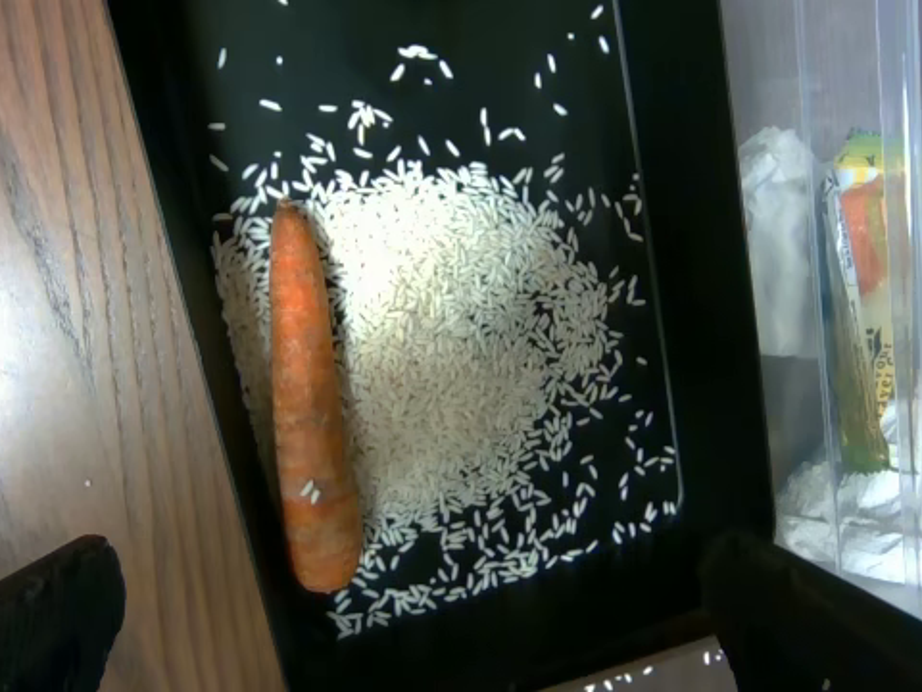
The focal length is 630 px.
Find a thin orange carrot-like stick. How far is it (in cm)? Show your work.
Pixel: (310, 406)
Edge pixels: (279, 205), (332, 590)
Size in pixels = sqrt((332 - 279)**2 + (590 - 205)**2) = 389 px
Real size ~ 12.9 cm
Depth = focal length * real size / size in pixels = 630 * 12.9 / 389 = 20.9 cm
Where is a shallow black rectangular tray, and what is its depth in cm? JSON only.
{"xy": [682, 346], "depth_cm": 25.3}
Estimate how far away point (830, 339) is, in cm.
23.6
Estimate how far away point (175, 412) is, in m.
0.216
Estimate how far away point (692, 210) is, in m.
0.232
